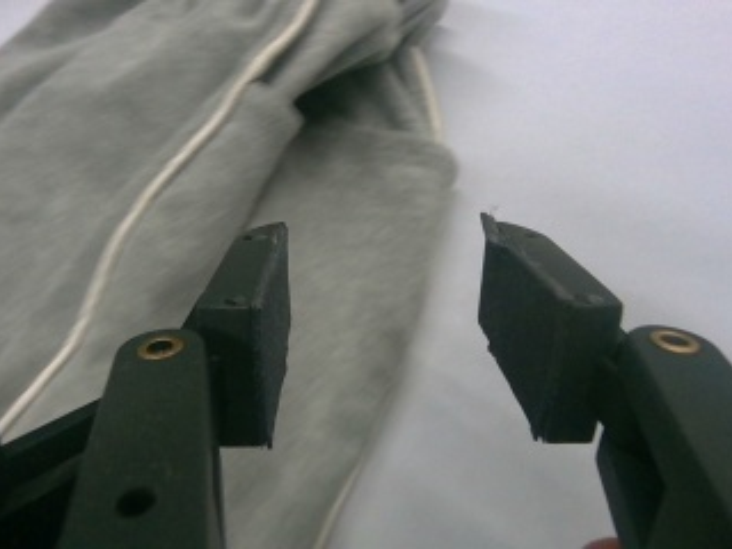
Operator: Is the cloth at (97, 181) more distant from the camera than 3 inches?
a) No
b) Yes
Robot: b)
Operator: Which one is farther, camera-wise: the spot at (511, 266) or the spot at (90, 161)?
a) the spot at (90, 161)
b) the spot at (511, 266)
Robot: a)
Operator: In this picture, how far from the camera is the spot at (415, 508)?
a) 2.6 inches
b) 9.8 inches
c) 5.0 inches
d) 18.9 inches
Robot: c)
Operator: Compare the depth of the spot at (515, 362) and the spot at (689, 300); which is closer to the camera?
a) the spot at (689, 300)
b) the spot at (515, 362)
Robot: b)
Operator: Estimate the true distance between the spot at (721, 337) and the cloth at (97, 181).
a) 8.0 inches
b) 12.1 inches
Robot: a)
Operator: Based on this photo, what's the distance between the spot at (689, 300) and the spot at (515, 362)?
a) 16.5 inches
b) 3.7 inches
c) 7.8 inches
d) 1.7 inches
Robot: b)
